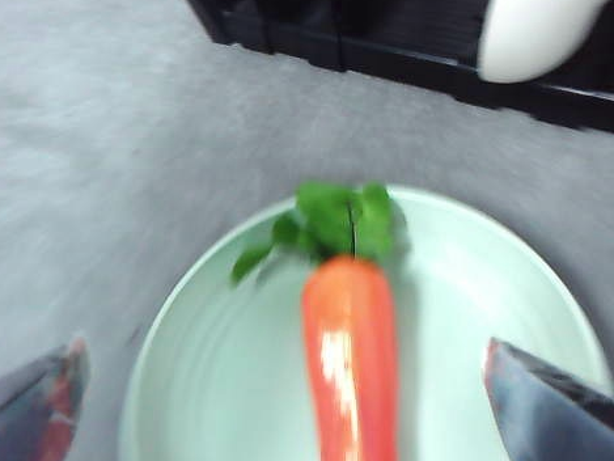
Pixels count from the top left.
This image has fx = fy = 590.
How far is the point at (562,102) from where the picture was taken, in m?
0.266
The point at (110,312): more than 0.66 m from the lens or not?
No
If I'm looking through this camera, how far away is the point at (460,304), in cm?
25.8
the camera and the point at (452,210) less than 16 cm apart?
No
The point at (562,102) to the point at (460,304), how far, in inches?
3.9
